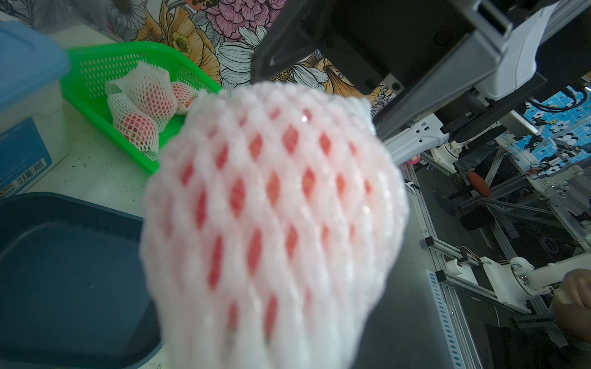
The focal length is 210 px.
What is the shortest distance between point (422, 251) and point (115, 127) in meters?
0.90

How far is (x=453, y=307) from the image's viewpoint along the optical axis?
0.62 meters

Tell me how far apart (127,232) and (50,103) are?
19.6cm

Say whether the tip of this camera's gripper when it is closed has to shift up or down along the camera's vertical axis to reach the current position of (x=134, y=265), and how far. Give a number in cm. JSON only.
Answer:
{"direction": "down", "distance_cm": 7.9}

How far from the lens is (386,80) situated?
0.13 metres

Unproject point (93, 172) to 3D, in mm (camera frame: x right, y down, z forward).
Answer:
(-353, -10, 374)

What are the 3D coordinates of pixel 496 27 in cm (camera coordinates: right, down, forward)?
(9.5, -6.5, 9.5)

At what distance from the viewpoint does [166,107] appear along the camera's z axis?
43.4cm

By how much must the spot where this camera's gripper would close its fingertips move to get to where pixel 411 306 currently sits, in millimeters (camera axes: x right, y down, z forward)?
(325, 269, 457)

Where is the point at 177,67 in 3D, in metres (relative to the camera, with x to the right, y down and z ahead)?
(-0.280, -0.262, 0.521)

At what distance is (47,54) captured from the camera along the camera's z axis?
0.843 ft

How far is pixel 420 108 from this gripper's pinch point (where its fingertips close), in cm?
10.2

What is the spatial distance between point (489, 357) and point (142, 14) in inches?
56.03

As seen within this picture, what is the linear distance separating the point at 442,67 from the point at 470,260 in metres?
0.96

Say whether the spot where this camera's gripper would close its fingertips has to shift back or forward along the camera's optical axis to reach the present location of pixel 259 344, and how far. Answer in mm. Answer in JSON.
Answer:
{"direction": "back", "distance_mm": 41}

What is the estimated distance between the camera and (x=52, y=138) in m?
0.32

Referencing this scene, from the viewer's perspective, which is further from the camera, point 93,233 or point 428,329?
point 428,329

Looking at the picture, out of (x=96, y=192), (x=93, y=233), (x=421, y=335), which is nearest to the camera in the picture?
(x=93, y=233)

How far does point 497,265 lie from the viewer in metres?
0.78

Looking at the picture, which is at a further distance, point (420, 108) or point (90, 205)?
point (90, 205)

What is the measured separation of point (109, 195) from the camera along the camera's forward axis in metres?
0.37

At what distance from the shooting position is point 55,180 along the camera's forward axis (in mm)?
341

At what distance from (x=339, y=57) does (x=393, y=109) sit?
0.07 m

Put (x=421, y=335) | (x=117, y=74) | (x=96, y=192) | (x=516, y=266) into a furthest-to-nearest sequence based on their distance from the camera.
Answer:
(x=516, y=266)
(x=421, y=335)
(x=117, y=74)
(x=96, y=192)

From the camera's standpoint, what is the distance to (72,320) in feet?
0.88

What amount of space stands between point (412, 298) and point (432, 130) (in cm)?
44.3
